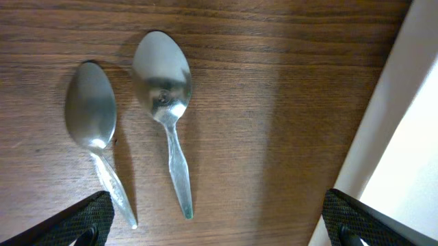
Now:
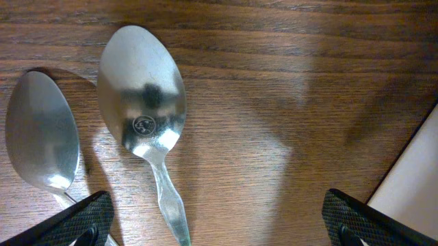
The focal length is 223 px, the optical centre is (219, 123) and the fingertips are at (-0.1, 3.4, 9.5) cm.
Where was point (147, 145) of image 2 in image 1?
[164, 112]
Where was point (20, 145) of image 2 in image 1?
[74, 116]
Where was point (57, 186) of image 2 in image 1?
[96, 146]
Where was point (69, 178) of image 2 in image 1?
[105, 141]
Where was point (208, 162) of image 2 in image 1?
[207, 136]
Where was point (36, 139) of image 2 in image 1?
[86, 113]
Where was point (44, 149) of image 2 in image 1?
[90, 119]
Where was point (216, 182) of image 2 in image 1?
[213, 154]
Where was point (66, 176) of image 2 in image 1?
[103, 140]
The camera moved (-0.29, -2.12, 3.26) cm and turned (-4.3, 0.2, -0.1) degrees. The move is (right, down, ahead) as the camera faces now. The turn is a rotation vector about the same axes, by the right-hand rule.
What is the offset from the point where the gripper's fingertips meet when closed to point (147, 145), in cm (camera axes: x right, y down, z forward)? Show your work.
Same point in image 1: (164, 112)
Lens distortion: small
Corrected for the turn = (164, 112) rotated by (4.3, -0.2, 0.1) degrees = (163, 95)
Parallax in y = 95 - 145 = -50 px
Pixels from centre = 95 - 123 = -28 px
Depth = (focal length * move down - pixels from centre * move ahead) / parallax = (223 * (-2.12) - (-28) * 3.26) / (-50) = (-472.76 - (-91.28)) / (-50) = -381.48 / (-50) = 7.6 cm
Right of the camera = (x - centre x) * depth / focal length = (147 - 219) * 7.6 / 223 = -2.5 cm
Down from the camera = (y - centre y) * depth / focal length = (145 - 123) * 7.6 / 223 = 0.7 cm
Offset = (right, down, depth) - fingertips = (-2.5, 0.7, 7.6) - (-0.1, 3.4, 9.5) = (-2.4, -2.7, -1.9) cm
Between the fingers? no
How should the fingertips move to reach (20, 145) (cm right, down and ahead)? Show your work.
Same point in image 1: (74, 116)
Lens distortion: small
Corrected for the turn = (74, 116) rotated by (4.3, -0.2, 0.1) degrees = (72, 99)
Parallax in x = 72 - 20 = 52 px
Pixels from centre = 72 - 219 = -147 px
Depth = (focal length * move right - pixels from centre * move ahead) / parallax = (223 * (-0.29) - (-147) * 3.26) / 52 = (-64.67 - (-479.22)) / 52 = 414.55 / 52 = 8.0 cm
Right of the camera = (x - centre x) * depth / focal length = (20 - 219) * 8.0 / 223 = -7.1 cm
Down from the camera = (y - centre y) * depth / focal length = (145 - 123) * 8.0 / 223 = 0.8 cm
Offset = (right, down, depth) - fingertips = (-7.1, 0.8, 8.0) - (-0.1, 3.4, 9.5) = (-7.0, -2.6, -1.5) cm
Between the fingers? no
